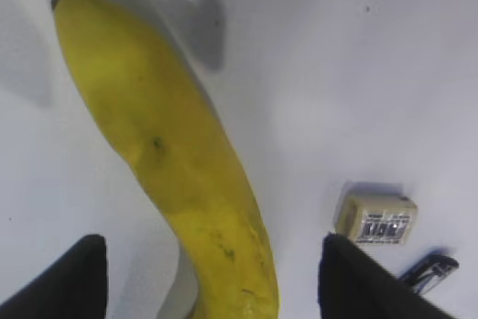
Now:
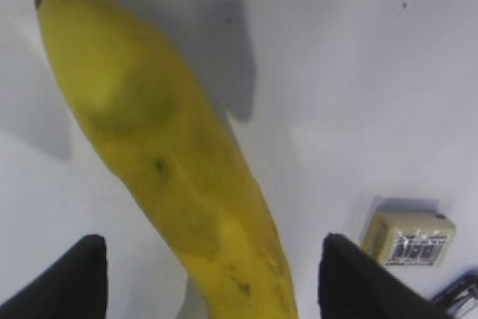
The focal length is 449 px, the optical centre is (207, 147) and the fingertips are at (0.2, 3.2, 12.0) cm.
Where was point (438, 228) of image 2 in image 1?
[402, 209]
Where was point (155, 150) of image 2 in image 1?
[154, 131]
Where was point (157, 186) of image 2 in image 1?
[153, 161]
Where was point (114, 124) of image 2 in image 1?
[118, 108]
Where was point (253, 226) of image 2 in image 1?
[236, 199]
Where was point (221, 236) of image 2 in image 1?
[209, 207]
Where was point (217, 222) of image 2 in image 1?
[206, 194]
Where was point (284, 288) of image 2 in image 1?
[264, 256]
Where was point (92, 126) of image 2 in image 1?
[99, 111]
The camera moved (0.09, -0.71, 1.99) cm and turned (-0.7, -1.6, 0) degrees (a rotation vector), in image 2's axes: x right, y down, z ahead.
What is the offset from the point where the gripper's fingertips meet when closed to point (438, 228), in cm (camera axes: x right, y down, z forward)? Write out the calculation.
In image 1: (402, 209)
Lens distortion: small
Corrected for the turn = (402, 209) rotated by (0.7, 1.6, 0) degrees = (417, 204)
Disparity in y = 204 - 228 = -24 px
Pixels from centre = 204 - 147 = 57 px
Depth = (focal length · move down - pixels from centre · move ahead) / disparity = (449 · (-0.71) - 57 · 1.99) / (-24) = (-318.79 - 113.43) / (-24) = -432.22 / (-24) = 18.0 cm
Right of the camera ≈ 9.1 cm
Down from the camera ≈ 3.2 cm
Offset = (right, down, depth) - fingertips = (9.1, 3.2, 18.0) - (0.2, 3.2, 12.0) = (8.9, 0.0, 6.0) cm
Between the fingers? no
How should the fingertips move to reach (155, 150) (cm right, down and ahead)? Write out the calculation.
In image 1: (154, 131)
Lens distortion: small
Corrected for the turn = (154, 131) rotated by (0.7, 1.6, 0) degrees = (167, 126)
Disparity in y = 126 - 150 = -24 px
Pixels from centre = 126 - 147 = -21 px
Depth = (focal length · move down - pixels from centre · move ahead) / disparity = (449 · (-0.71) - (-21) · 1.99) / (-24) = (-318.79 - (-41.79)) / (-24) = -277 / (-24) = 11.5 cm
Right of the camera = (x - centre x) · depth / focal length = (155 - 207) · 11.5 / 449 = -1.3 cm
Down from the camera = (y - centre y) · depth / focal length = (150 - 147) · 11.5 / 449 = 0.1 cm
Offset = (right, down, depth) - fingertips = (-1.3, 0.1, 11.5) - (0.2, 3.2, 12.0) = (-1.5, -3.1, -0.5) cm
Between the fingers? no
